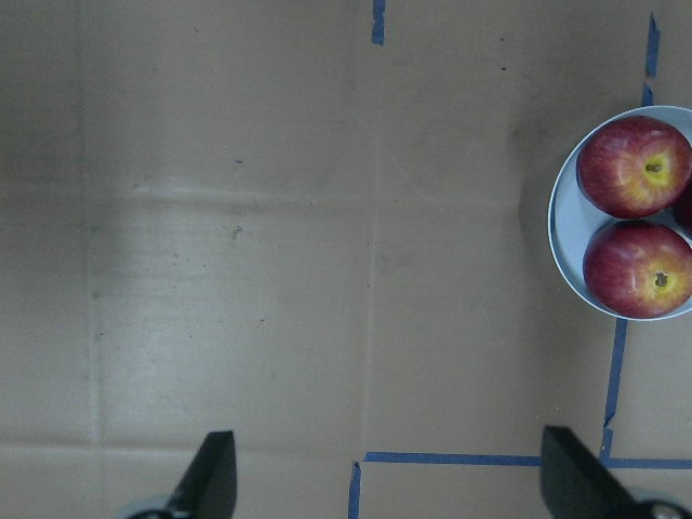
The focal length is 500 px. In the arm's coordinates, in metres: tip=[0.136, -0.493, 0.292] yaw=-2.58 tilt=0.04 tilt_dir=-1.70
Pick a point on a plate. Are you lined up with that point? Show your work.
Plate: pixel (575, 218)
Spot straight below the gripper: (356, 302)
Gap right in the picture ≈ 0.190 m
Gap up in the picture ≈ 0.069 m
Picture right, in the arm's axes = (cos(yaw), sin(yaw)) = (cos(-2.58), sin(-2.58)) = (-0.846, -0.533)
Picture up, in the arm's axes = (-sin(yaw), cos(yaw)) = (0.533, -0.846)
Move = gap right × picture right + gap up × picture up = 0.190 × (-0.846, -0.533) + 0.069 × (0.533, -0.846) = (-0.124, -0.160) m
New position = tip + move = (0.136, -0.493) + (-0.124, -0.160) = (0.012, -0.653) m
Distance to move = √((-0.124)² + (-0.160)²) = 0.202 m
Lined up (within 0.02 m)? 0.202 ≥ 0.02, so no
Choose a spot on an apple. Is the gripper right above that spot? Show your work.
Apple: pixel (635, 161)
Spot straight below the gripper: (356, 302)
Gap right in the picture ≈ 0.203 m
Gap up in the picture ≈ 0.111 m
Picture right, in the arm's axes = (cos(yaw), sin(yaw)) = (cos(-2.58), sin(-2.58)) = (-0.846, -0.533)
Picture up, in the arm's axes = (-sin(yaw), cos(yaw)) = (0.533, -0.846)
Move = gap right × picture right + gap up × picture up = 0.203 × (-0.846, -0.533) + 0.111 × (0.533, -0.846) = (-0.113, -0.202) m
New position = tip + move = (0.136, -0.493) + (-0.113, -0.202) = (0.023, -0.695) m
Distance to move = √((-0.113)² + (-0.202)²) = 0.231 m
Lined up (within 0.02 m)? 0.231 ≥ 0.02, so no
